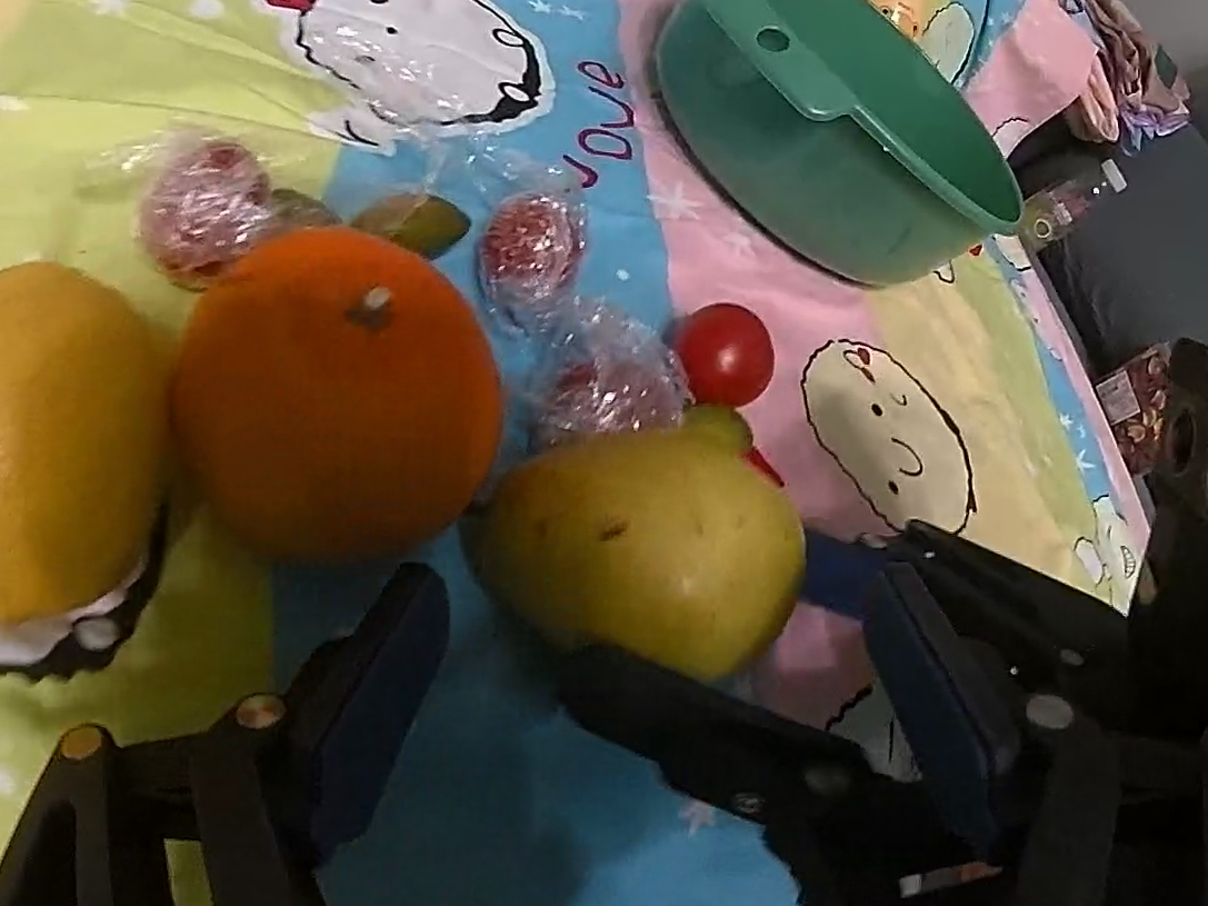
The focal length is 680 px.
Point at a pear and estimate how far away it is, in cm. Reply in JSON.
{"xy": [647, 547], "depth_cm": 11.6}
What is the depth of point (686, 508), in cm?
12.0
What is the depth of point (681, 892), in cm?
12.2
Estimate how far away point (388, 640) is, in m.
0.09
